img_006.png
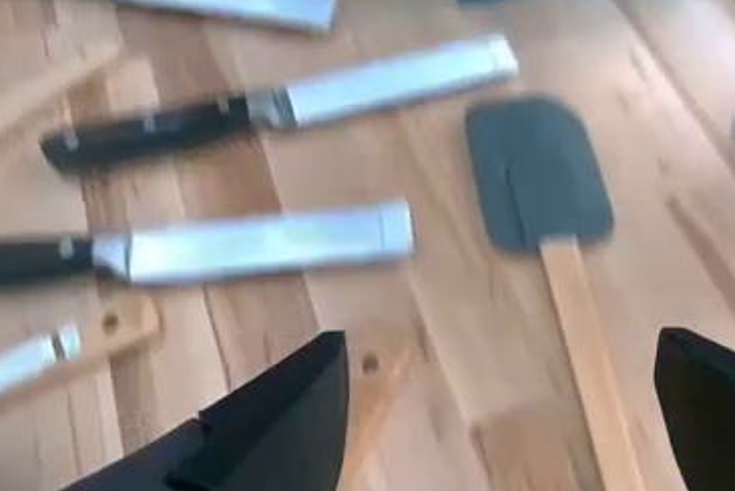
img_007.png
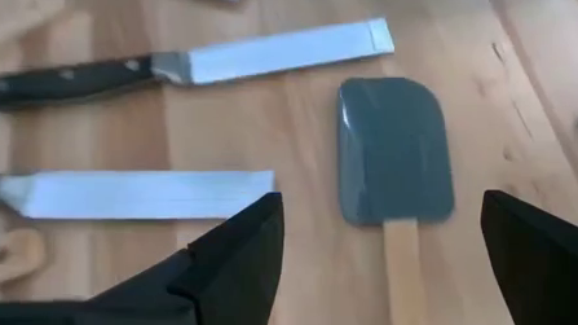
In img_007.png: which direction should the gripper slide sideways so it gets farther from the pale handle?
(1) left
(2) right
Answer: (1)
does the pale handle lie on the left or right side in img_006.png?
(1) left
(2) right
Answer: (1)
